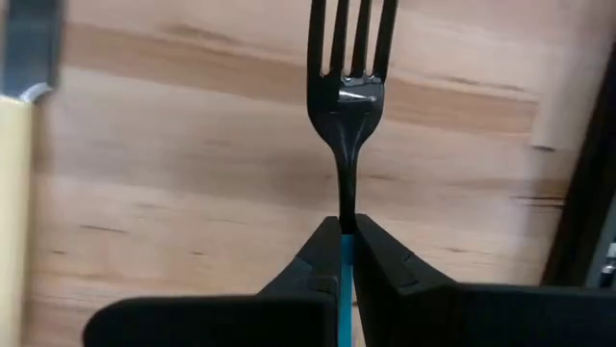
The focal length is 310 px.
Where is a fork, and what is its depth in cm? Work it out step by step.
Position in the image: (345, 95)
Edges: (308, 108), (380, 118)
Size in the image = √((380 - 308)² + (118 - 108)²) = 73 px
Physical size ≈ 2.3 cm
Depth = focal length × physical size / size in the image = 310 × 2.3 / 73 = 9.8 cm
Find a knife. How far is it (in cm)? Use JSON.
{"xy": [33, 19], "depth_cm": 12.4}
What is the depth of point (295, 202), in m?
0.15
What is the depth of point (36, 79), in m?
0.13
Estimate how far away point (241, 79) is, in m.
0.14
